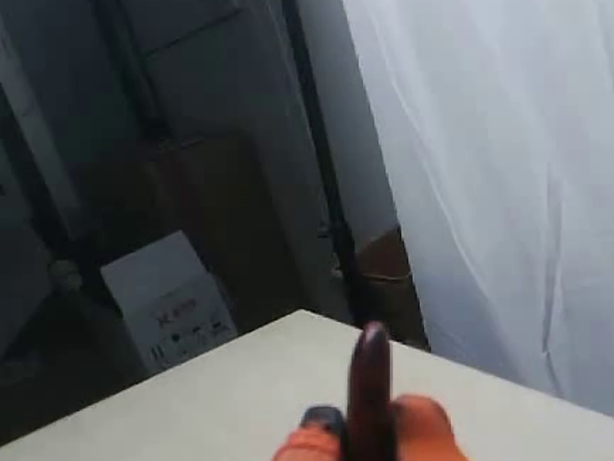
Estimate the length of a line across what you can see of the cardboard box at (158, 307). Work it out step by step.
Physical size: about 29.2 cm
Endpoints: (100, 334), (214, 281)
Apparent size = sqrt((214 - 100)^2 + (334 - 281)^2) = 126 px
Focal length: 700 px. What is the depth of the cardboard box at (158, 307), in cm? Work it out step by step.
Depth = focal length * physical size / apparent size = 700 * 29.2 / 126 = 162.2 cm
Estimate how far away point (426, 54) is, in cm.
68.5
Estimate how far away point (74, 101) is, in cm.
232.3
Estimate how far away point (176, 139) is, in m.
1.893
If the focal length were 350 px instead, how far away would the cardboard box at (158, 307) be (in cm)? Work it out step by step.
Depth = focal length * physical size / apparent size = 350 * 29.2 / 126 = 81.1 cm
